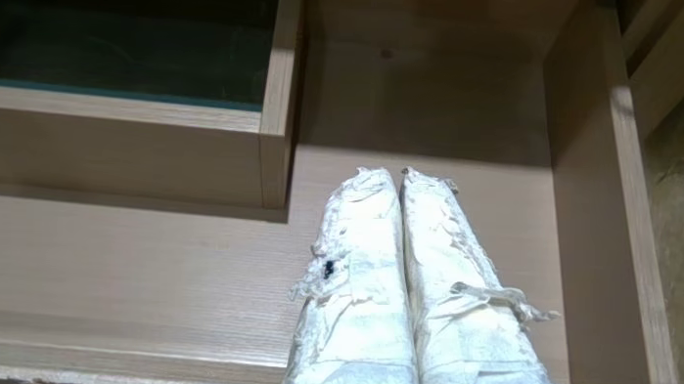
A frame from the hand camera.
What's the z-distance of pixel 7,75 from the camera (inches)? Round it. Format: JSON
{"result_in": 23}
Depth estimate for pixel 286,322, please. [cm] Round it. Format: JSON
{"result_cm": 49}
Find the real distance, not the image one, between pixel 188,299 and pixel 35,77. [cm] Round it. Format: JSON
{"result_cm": 27}
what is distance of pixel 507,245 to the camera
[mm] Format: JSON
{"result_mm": 540}
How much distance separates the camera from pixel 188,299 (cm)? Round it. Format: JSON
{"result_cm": 49}
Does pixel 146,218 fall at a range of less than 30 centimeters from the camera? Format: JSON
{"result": false}
